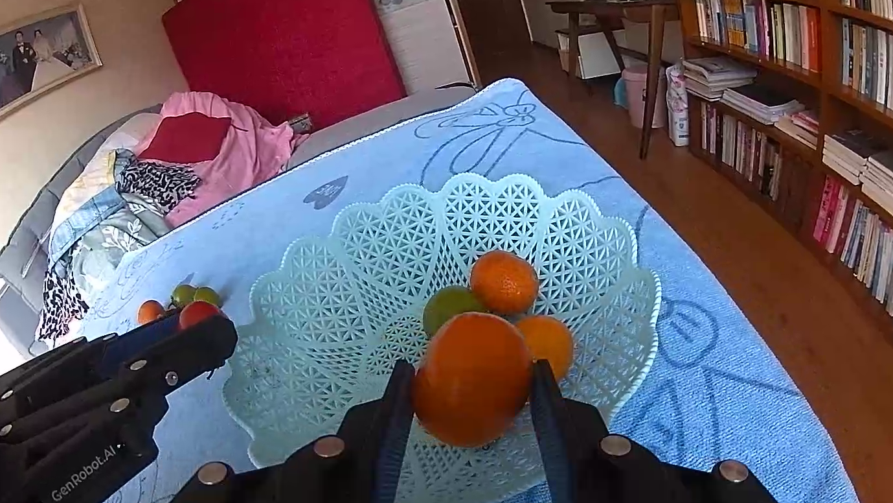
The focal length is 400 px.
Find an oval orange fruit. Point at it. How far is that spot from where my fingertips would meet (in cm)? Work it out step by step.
Where the fingertips would meet: at (471, 382), depth ≈ 12.9 cm
Oval orange fruit: at (546, 337), depth ≈ 17.8 cm
Forward = object depth − fingertip depth = 17.8 − 12.9 = 4.9 cm
Right of the fingertips ≈ 3.5 cm
Down from the fingertips ≈ -0.7 cm
Distance = √(forward² + right² + down²) = √(4.9² + 3.5² + (-0.7)²) = 6.1 cm
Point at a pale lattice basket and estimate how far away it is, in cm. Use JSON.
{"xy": [342, 304], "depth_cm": 25.3}
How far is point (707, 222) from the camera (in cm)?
129.2
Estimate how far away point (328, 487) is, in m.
0.064
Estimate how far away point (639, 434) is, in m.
0.163
